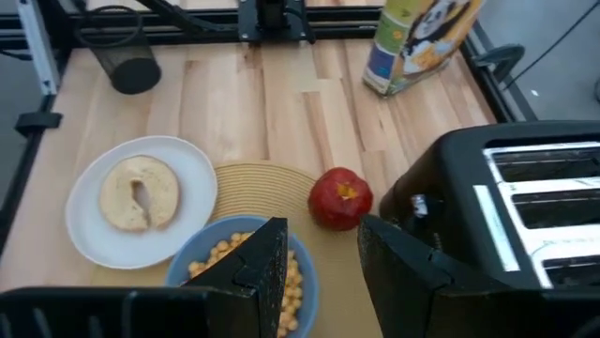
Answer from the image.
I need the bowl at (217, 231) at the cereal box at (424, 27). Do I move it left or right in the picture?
right
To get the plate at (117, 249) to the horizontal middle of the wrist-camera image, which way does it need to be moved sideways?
right
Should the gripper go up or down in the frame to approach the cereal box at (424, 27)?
up
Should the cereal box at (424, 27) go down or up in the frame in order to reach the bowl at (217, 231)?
down
